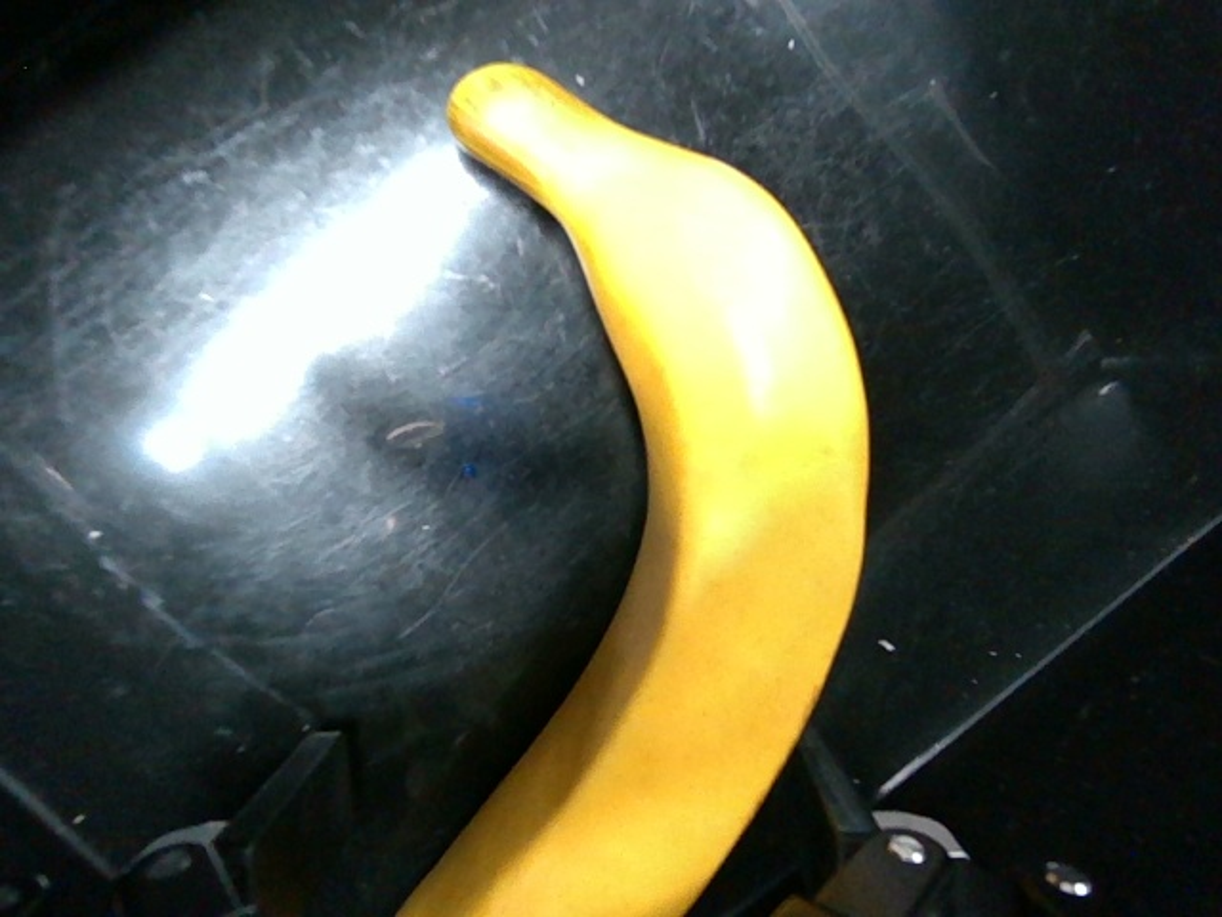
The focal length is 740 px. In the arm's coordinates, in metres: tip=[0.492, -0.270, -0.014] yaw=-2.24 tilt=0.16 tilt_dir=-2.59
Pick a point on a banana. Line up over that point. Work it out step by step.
Banana: at (655, 763)
Going straight down, the gripper lands at: (570, 746)
Error right in the picture ≈ 0.011 m
Error up in the picture ≈ 0.020 m (as if seen from straight overhead; perspective puts the point's pixel below the landing spot)
Picture right, in the arm's axes = (cos(yaw), sin(yaw)) = (cos(-2.24), sin(-2.24)) = (-0.620, -0.784)
Picture up, in the arm's axes = (-sin(yaw), cos(yaw)) = (0.784, -0.620)
Move = error right * picture right + error up * picture up = 0.011 * (-0.620, -0.784) + 0.020 * (0.784, -0.620) = (0.009, -0.021) m
Target = tip + move = (0.492, -0.270) + (0.009, -0.021) = (0.501, -0.291) m
Length of the move = sqrt(0.009^2 + (-0.021)^2) = 0.023 m
Lined up before the move (within 0.02 m)? 0.023 >= 0.02, so no
